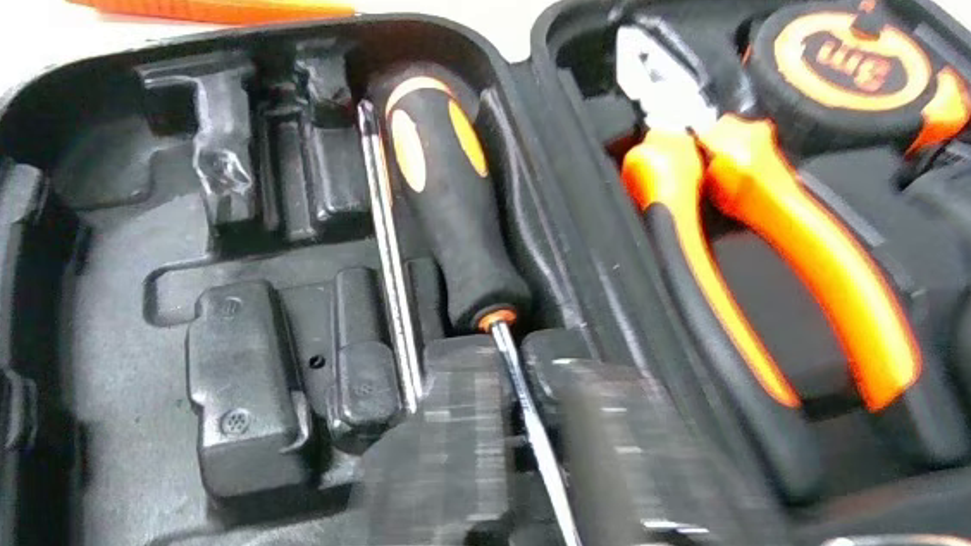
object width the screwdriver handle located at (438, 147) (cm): 2.1
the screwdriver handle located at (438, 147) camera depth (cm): 17.8
